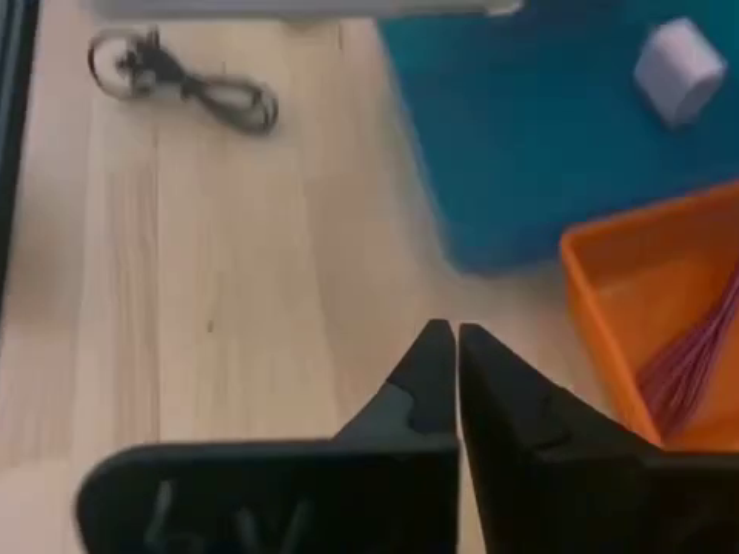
The spot at pixel <100, 379> appears at a camera distance of 28.9 centimetres.
From the viewpoint of this photo, the spot at pixel <270, 65> is 36.9 centimetres away.
Measured in 3D, the distance from the spot at pixel <100, 379> to the spot at pixel <185, 36> is 26.0 centimetres.
Seen from the camera, of the spot at pixel <185, 36> and the spot at pixel <122, 225> the further one is the spot at pixel <185, 36>.
The distance from the camera to the spot at pixel <54, 168> comes out to 35.2 centimetres.
The distance from the camera to the spot at pixel <137, 150> is 35.0 centimetres.
The image puts the spot at pixel <208, 237> at a depth of 31.7 centimetres.
